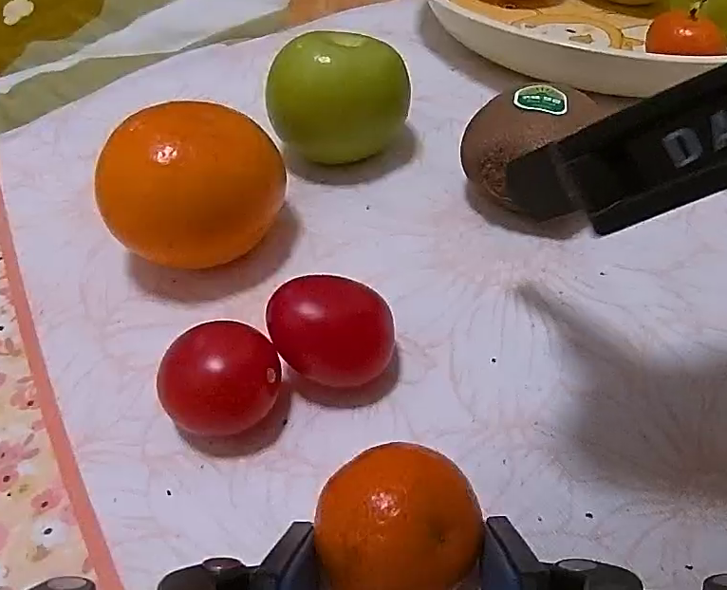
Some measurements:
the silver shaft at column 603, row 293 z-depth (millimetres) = can't see any silver shaft
small mandarin position in the image = column 400, row 526
the surface at column 366, row 372 depth (millimetres) = 187
